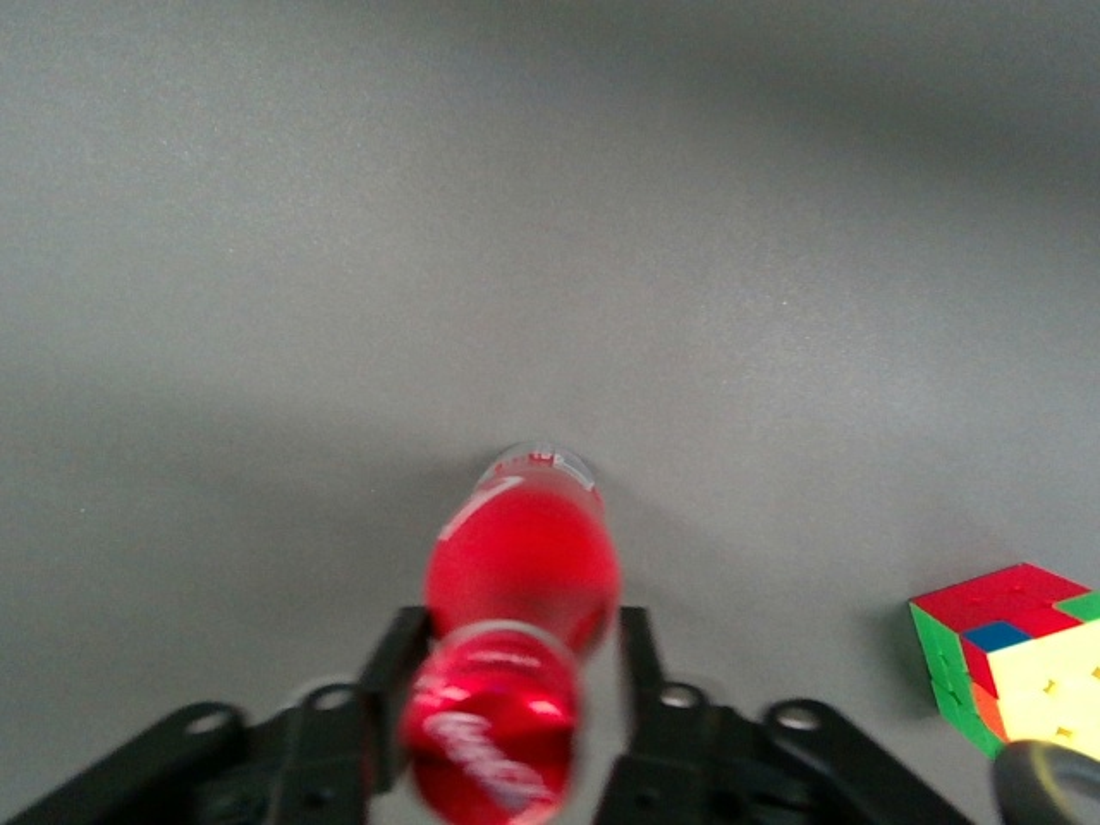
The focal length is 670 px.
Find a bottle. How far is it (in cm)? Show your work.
Location: (521, 588)
Endpoints: (434, 622), (592, 649)
Size in the image = √((592 − 434)² + (649 − 622)²) = 160 px
Actual size ≈ 3.5 cm
Distance = focal length × actual size / size in the image = 670 × 3.5 / 160 = 14.7 cm
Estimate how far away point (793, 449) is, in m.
0.289
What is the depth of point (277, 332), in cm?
28.1
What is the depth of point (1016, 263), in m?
0.285
